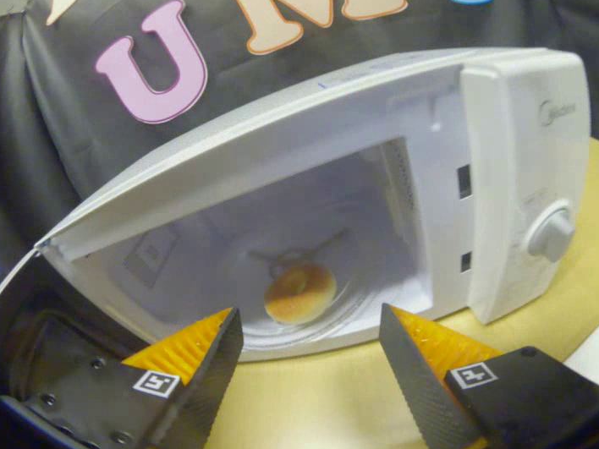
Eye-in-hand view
Comparing how far the surface at (224, 370) and the surface at (288, 271) are from the camera, the farther is the surface at (288, 271).
Comparing how far the surface at (348, 328) and the surface at (437, 99) are from the camera, the farther is the surface at (348, 328).
Comparing how far the surface at (135, 295) and the surface at (486, 182) are from the camera, the farther is the surface at (135, 295).
The surface at (411, 297) lies at roughly 0.229 m from the camera.
Between the surface at (288, 271) and the surface at (411, 297), the distance is 0.146 m.
Straight-line distance, the surface at (348, 328) to the surface at (486, 182): 0.179 m.
